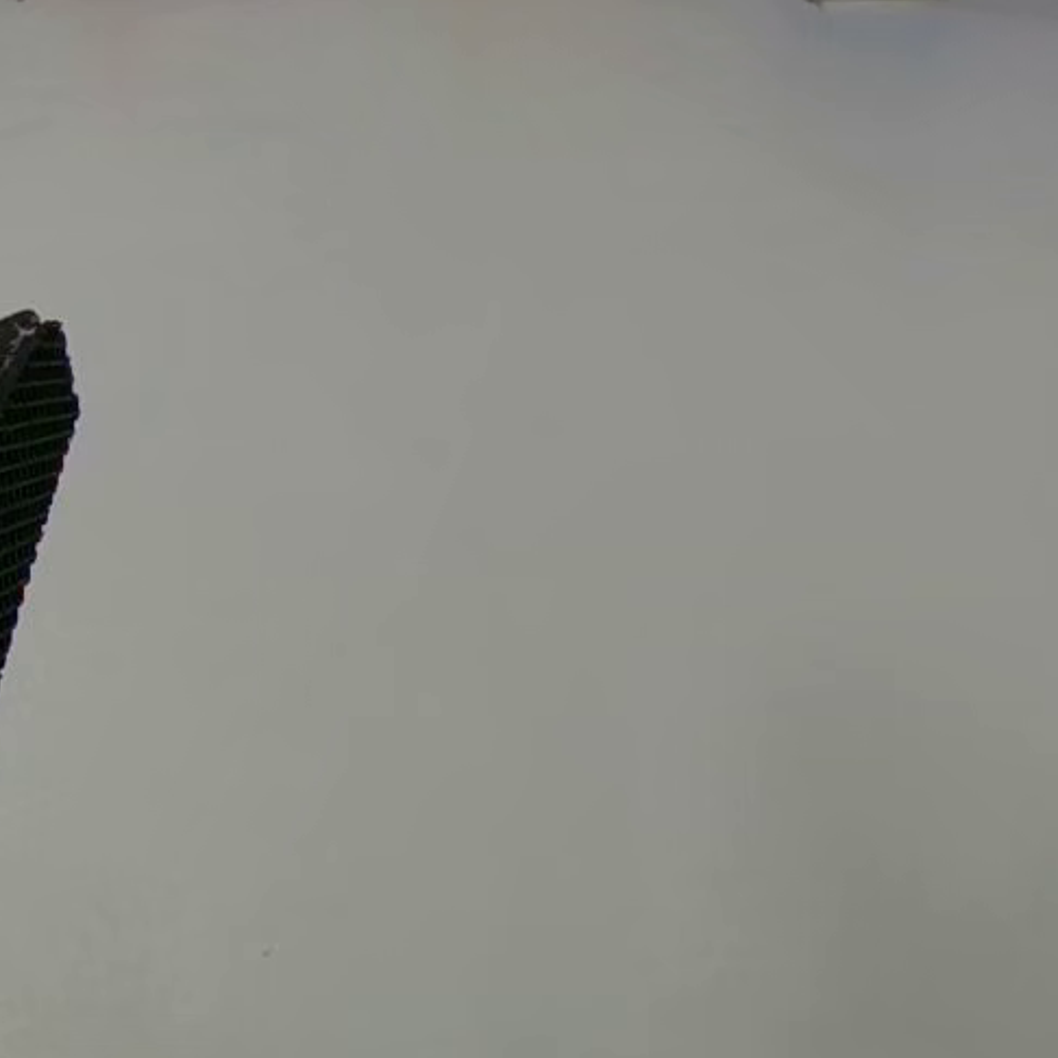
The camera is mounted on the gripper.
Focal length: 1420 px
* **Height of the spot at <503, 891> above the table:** 0.0 cm
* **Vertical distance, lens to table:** 21.2 cm
